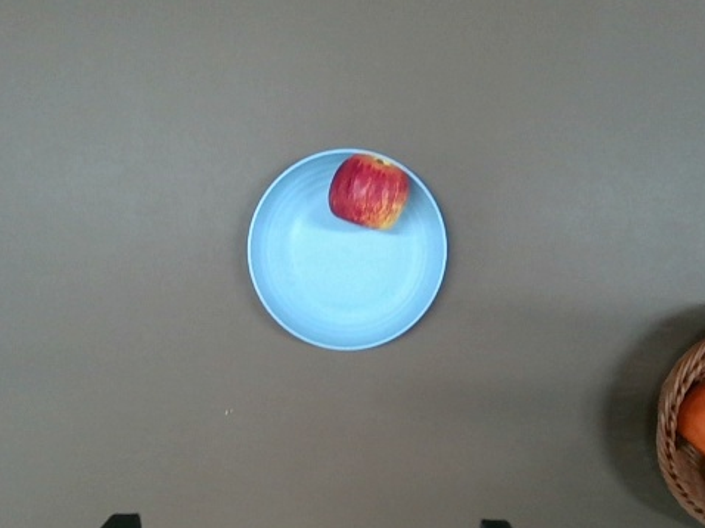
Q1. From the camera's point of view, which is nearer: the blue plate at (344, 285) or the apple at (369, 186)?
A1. the apple

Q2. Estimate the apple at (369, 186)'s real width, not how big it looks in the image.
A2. around 7.2 cm

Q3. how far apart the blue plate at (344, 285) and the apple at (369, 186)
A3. around 11.8 cm

